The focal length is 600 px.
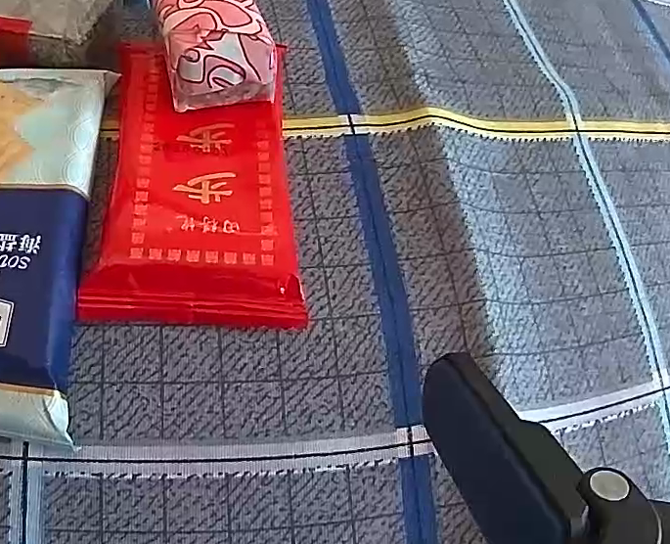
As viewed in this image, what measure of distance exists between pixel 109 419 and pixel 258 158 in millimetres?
88

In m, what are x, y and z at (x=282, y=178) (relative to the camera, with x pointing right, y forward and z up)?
(-0.016, 0.179, 0.028)

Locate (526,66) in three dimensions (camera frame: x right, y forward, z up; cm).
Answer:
(9.0, 24.9, 8.6)

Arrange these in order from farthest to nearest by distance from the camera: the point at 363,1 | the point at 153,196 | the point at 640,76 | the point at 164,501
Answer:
the point at 640,76 → the point at 363,1 → the point at 153,196 → the point at 164,501

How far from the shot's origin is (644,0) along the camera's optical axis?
0.31m

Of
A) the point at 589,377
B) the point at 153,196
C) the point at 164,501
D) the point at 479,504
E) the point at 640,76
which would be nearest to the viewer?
the point at 479,504

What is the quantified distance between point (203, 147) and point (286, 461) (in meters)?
0.10

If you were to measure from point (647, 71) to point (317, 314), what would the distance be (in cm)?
22.6

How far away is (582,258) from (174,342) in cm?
14.5

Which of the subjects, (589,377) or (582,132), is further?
(582,132)

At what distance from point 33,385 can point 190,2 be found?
0.12 metres

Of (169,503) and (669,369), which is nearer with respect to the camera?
(169,503)

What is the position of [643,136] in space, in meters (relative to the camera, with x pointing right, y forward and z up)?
(0.145, 0.247, 0.054)

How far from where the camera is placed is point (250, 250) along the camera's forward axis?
166 millimetres

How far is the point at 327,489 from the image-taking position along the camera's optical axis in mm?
156

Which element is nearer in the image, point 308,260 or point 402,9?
point 308,260

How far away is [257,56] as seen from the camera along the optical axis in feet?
0.56

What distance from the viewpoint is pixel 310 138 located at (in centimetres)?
20.4

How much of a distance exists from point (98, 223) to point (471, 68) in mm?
163

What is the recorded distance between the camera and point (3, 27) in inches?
6.52

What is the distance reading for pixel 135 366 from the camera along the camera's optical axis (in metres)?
0.16

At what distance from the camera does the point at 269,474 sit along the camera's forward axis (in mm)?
154

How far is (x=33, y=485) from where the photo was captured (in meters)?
0.14
